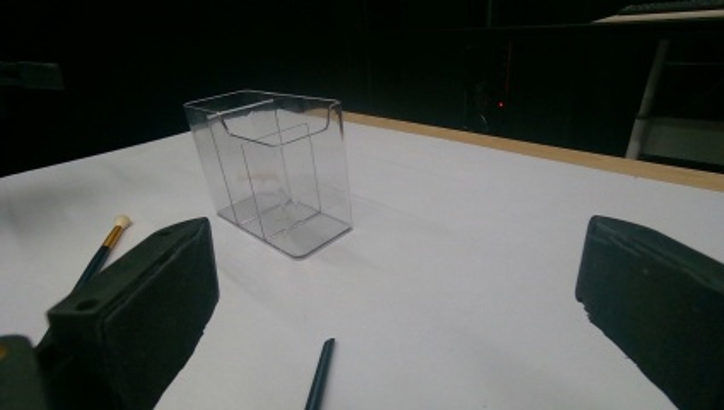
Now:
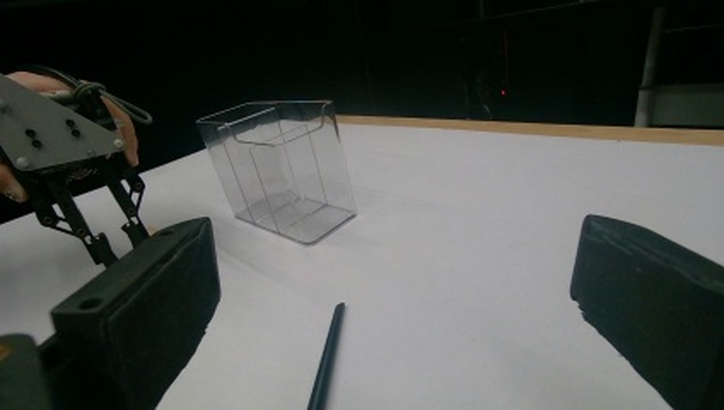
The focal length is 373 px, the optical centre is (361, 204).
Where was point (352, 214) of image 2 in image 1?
[348, 227]
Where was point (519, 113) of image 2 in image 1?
[515, 127]
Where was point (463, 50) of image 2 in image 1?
[467, 58]
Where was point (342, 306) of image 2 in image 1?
[331, 343]
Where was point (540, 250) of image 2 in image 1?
[557, 295]
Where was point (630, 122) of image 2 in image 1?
[623, 150]
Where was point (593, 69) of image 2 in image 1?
[592, 92]
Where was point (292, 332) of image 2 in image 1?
[272, 368]
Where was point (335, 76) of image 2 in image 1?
[335, 68]
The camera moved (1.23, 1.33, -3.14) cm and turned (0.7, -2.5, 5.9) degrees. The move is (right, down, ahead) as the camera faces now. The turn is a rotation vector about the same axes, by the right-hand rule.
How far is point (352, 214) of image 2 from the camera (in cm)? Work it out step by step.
Match in image 1: (348, 227)
Lens distortion: small
With the camera's turn undone = (348, 227) rotated by (-0.7, 2.5, -5.9) degrees = (367, 232)
Parallax in y = 232 - 214 = 18 px
Pixels from centre = 232 - 204 = 28 px
Depth = (focal length * move down - pixels from centre * move ahead) / parallax = (373 * 1.33 - 28 * (-3.14)) / 18 = (496.09 - (-87.92)) / 18 = 584.01 / 18 = 32.4 cm
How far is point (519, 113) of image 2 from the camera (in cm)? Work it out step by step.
Match in image 1: (515, 127)
Lens distortion: small
With the camera's turn undone = (515, 127) rotated by (-0.7, 2.5, -5.9) degrees = (525, 114)
Parallax in x = 525 - 519 = 6 px, too small to triangulate
Depth by eye ≈ 193.1 cm
